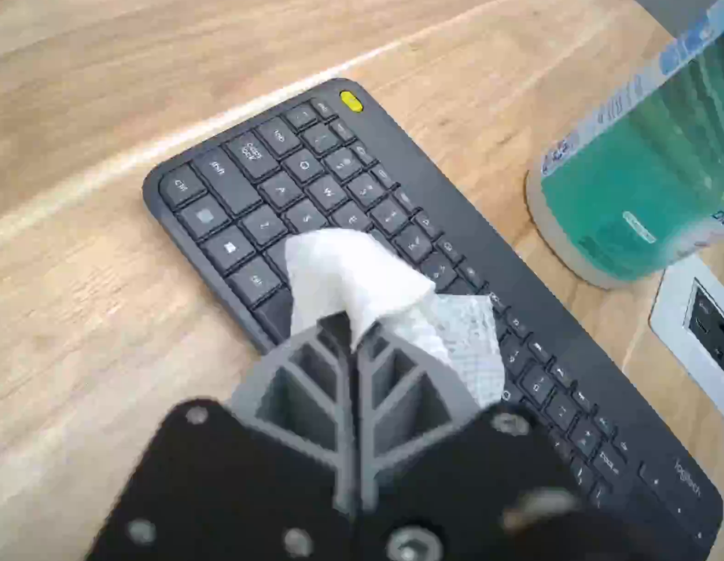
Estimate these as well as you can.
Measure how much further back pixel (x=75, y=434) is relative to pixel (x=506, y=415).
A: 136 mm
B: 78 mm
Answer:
B: 78 mm
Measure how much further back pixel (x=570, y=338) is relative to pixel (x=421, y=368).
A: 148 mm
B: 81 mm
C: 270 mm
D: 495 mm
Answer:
A: 148 mm
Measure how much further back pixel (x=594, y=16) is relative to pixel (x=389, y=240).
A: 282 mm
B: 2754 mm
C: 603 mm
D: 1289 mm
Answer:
A: 282 mm
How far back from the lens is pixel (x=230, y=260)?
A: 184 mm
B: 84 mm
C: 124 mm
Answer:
A: 184 mm
